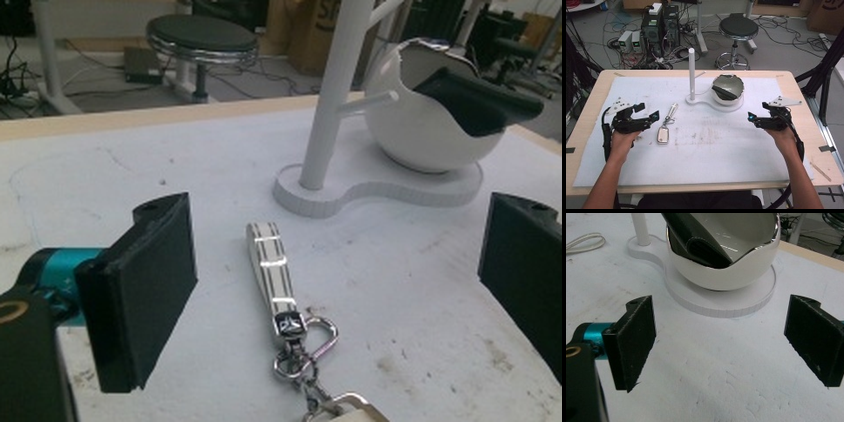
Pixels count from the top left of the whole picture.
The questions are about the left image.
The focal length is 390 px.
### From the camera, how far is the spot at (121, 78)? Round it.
about 200 cm

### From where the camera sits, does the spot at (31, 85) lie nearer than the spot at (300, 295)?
no

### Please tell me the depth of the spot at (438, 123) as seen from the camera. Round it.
about 31 cm

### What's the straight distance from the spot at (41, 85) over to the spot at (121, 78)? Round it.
about 45 cm

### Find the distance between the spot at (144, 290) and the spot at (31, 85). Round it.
about 195 cm

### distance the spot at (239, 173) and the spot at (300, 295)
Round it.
about 14 cm

